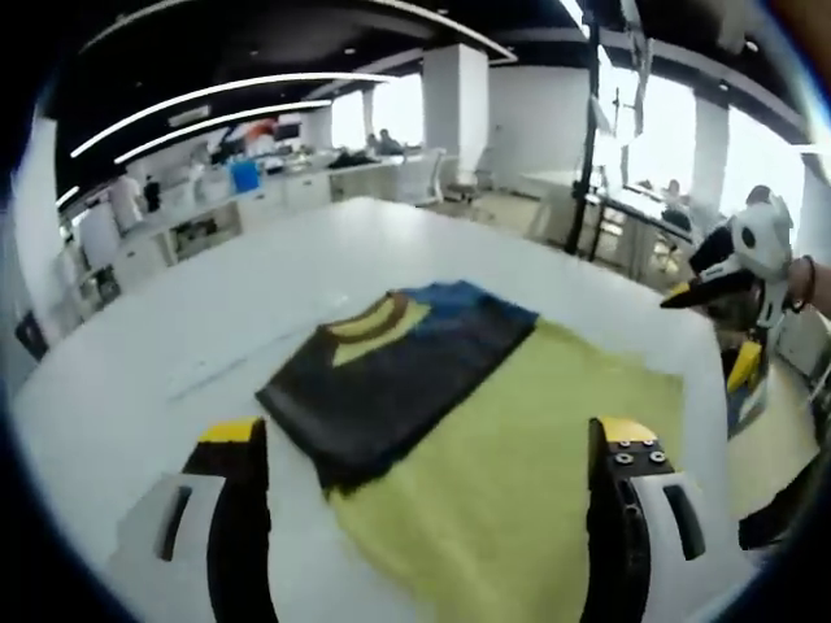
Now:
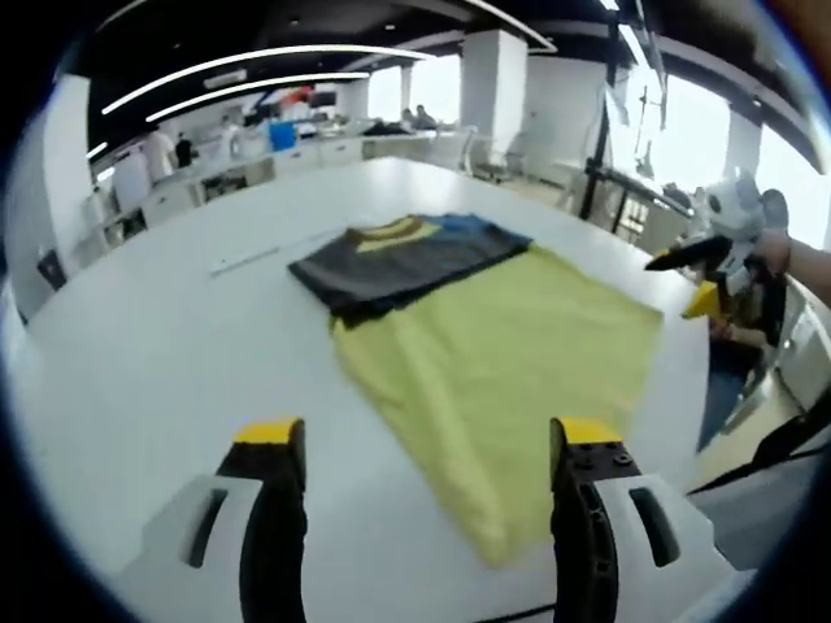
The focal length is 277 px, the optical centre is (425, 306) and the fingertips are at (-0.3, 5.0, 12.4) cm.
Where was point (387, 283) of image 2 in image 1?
[381, 421]
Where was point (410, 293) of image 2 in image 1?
[413, 437]
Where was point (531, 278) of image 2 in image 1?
[543, 370]
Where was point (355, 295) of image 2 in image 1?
[346, 457]
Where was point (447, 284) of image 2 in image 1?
[453, 409]
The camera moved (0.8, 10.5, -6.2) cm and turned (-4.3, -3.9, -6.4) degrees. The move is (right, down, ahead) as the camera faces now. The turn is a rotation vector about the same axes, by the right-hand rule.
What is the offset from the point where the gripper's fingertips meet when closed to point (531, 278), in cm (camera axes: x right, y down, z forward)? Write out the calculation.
Same point in image 1: (543, 370)
Lens distortion: too large to triangulate
Depth ~ 33.3 cm
Right of the camera ~ 13.5 cm
Down from the camera ~ -3.5 cm
From the fingertips = (right, down, depth) - fingertips = (13.5, -3.5, 33.3) - (-0.3, 5.0, 12.4) = (13.8, -8.5, 20.9) cm
Between the fingers? no
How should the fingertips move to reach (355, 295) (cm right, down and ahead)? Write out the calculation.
Same point in image 1: (346, 457)
Lens distortion: too large to triangulate
Depth ~ 27.0 cm
Right of the camera ~ -7.1 cm
Down from the camera ~ -1.1 cm
From the fingertips = (right, down, depth) - fingertips = (-7.1, -1.1, 27.0) - (-0.3, 5.0, 12.4) = (-6.8, -6.1, 14.6) cm
Between the fingers? no
